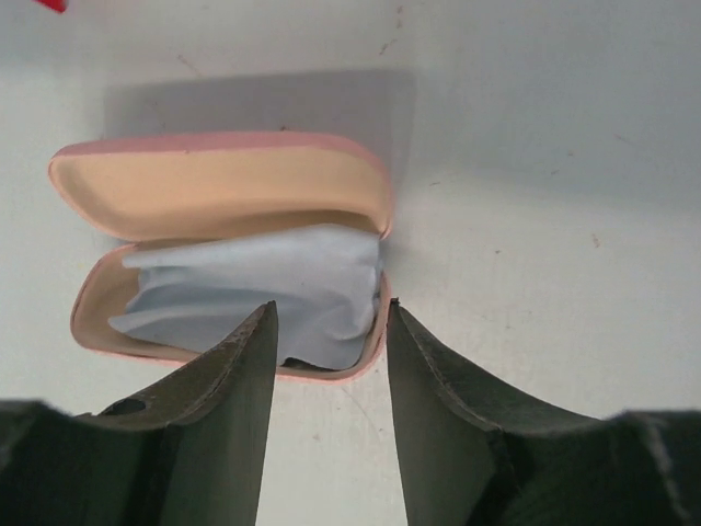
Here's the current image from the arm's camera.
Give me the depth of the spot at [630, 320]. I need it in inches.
Estimated at 8.0 inches.
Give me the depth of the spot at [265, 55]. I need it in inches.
Estimated at 8.5 inches.
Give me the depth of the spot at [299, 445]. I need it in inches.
Estimated at 10.3 inches.
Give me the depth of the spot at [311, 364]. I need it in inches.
Estimated at 7.9 inches.
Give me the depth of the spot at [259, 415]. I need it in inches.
Estimated at 4.4 inches.
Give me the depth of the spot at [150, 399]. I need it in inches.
Estimated at 3.0 inches.
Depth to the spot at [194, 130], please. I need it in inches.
Close to 9.2 inches.
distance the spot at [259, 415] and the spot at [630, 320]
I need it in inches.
It comes to 6.6 inches.
